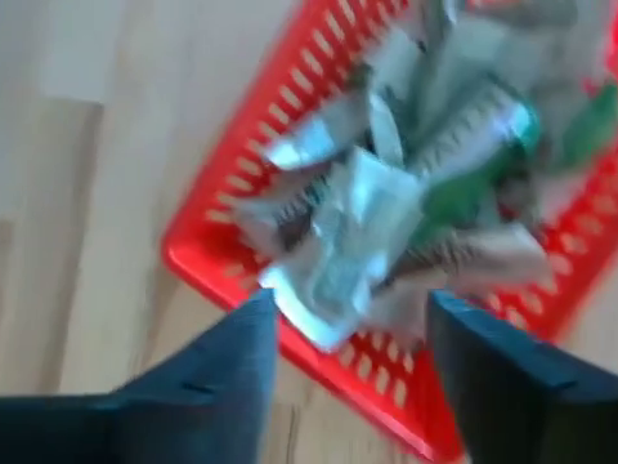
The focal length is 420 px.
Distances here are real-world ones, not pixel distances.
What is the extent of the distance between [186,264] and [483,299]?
0.327 ft

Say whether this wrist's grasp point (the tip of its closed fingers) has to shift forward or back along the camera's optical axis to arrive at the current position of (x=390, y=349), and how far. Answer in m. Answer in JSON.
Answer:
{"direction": "forward", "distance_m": 0.037}

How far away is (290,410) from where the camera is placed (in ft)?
0.606

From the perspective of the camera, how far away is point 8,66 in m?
0.229

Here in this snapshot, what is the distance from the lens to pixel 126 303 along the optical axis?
206mm

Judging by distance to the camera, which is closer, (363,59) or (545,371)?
(545,371)

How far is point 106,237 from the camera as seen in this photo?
210mm

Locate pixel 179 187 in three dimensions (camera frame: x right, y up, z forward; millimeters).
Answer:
(-61, 21, 201)

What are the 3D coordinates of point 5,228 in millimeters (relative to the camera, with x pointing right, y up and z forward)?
(-162, 2, 225)

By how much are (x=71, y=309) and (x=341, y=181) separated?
16.0 centimetres

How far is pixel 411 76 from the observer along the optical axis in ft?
0.477

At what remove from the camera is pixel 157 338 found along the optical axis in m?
0.201

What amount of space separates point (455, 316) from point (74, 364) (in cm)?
20.0

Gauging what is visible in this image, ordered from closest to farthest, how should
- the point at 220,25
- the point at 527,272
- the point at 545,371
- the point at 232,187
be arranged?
1. the point at 545,371
2. the point at 527,272
3. the point at 232,187
4. the point at 220,25

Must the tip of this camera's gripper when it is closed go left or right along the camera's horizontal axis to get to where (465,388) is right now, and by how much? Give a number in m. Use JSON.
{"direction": "right", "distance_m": 0.019}

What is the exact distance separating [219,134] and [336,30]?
0.075 meters

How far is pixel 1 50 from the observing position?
23.1 cm

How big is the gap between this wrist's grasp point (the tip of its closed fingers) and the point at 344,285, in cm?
3.0

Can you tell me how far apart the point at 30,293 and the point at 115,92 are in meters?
0.113

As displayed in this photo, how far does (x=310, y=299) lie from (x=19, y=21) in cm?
22.6

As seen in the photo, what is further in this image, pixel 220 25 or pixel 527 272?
pixel 220 25

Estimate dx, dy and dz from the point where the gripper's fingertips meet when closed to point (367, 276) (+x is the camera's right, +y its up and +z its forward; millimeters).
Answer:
(7, 5, 28)

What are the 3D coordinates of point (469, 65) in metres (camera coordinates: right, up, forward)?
(0.053, 0.055, 0.138)

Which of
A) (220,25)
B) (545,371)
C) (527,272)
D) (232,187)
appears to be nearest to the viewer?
(545,371)

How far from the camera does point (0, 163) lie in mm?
228

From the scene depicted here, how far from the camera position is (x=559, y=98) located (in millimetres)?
123

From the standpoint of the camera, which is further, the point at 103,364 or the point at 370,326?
the point at 103,364
